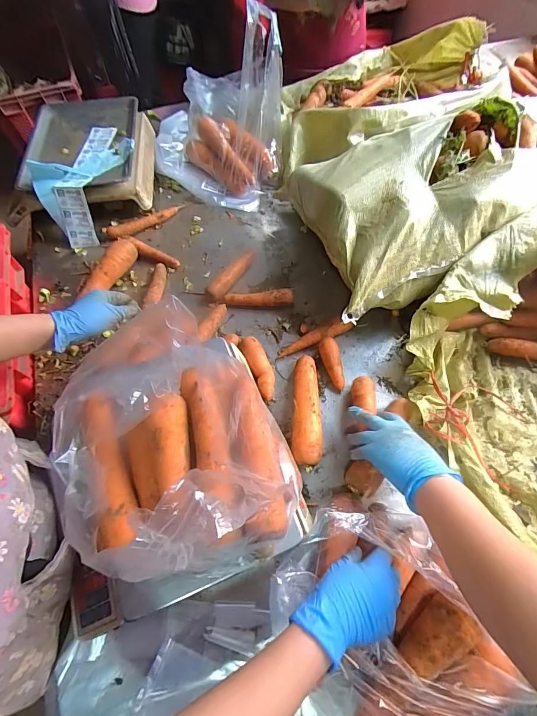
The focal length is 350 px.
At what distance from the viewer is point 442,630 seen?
398 millimetres

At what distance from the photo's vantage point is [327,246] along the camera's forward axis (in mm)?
657

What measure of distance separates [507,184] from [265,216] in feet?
1.616

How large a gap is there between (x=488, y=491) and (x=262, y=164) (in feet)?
2.683

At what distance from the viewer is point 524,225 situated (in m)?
0.591

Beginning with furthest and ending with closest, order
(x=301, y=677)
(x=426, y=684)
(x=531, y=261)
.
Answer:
(x=531, y=261) → (x=426, y=684) → (x=301, y=677)

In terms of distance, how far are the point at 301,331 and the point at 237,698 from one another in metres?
0.529

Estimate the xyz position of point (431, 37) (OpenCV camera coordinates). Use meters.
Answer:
(0.471, -0.925, 0.996)

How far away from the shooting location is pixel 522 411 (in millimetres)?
606

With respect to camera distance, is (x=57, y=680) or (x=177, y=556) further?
(x=57, y=680)

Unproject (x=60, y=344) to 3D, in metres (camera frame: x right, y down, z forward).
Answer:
(-0.294, -0.019, 0.494)

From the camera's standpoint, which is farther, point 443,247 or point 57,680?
point 443,247

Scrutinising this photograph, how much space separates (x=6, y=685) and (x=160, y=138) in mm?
1127

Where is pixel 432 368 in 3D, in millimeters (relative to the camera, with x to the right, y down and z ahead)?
(284, 17, 596)

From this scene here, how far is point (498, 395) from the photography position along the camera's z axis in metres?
0.614

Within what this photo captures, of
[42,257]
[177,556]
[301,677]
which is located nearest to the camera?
[177,556]

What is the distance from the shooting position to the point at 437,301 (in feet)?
1.823

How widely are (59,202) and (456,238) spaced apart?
0.796m

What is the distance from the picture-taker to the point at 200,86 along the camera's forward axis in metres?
0.857

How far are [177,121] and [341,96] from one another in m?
0.486

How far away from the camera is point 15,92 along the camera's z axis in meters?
1.485

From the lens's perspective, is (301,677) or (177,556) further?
(301,677)

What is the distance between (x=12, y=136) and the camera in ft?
4.978
